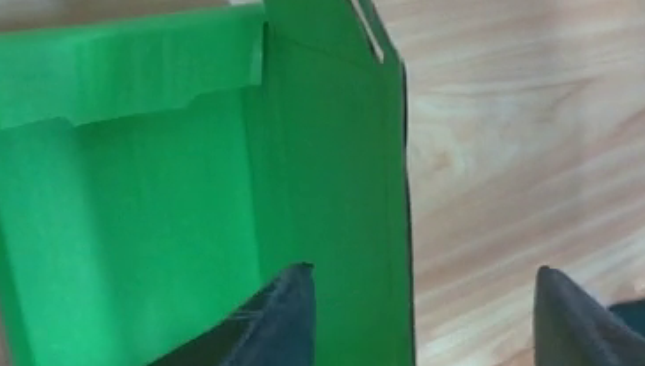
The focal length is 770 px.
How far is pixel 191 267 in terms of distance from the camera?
0.254 meters

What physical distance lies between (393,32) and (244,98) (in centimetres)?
6.0

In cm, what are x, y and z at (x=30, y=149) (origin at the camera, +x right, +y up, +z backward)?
(-7.9, 0.9, -22.3)

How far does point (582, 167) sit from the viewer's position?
32.9 centimetres

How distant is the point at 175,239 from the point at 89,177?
3.3 centimetres

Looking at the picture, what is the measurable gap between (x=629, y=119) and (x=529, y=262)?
8.2cm

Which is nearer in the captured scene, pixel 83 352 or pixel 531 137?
pixel 83 352

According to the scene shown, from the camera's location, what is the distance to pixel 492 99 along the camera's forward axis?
0.972ft

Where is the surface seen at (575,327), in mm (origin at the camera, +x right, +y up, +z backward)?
(37, -21, -108)

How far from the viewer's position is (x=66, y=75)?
20.0cm

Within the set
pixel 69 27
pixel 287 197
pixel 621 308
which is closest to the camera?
pixel 69 27

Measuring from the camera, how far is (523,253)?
325mm

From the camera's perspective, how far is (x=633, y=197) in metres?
0.351

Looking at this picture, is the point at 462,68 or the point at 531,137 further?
the point at 531,137

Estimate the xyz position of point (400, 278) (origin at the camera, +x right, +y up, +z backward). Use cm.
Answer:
(1.7, -2.1, -16.5)

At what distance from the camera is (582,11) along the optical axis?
30.7cm

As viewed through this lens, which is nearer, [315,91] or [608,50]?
[315,91]

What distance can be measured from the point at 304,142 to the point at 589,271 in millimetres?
201

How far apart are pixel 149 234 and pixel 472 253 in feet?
0.436

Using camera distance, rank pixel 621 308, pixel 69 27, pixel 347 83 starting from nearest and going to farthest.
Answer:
1. pixel 347 83
2. pixel 69 27
3. pixel 621 308

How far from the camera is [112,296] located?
0.245m

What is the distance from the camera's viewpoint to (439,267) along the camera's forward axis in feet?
0.999
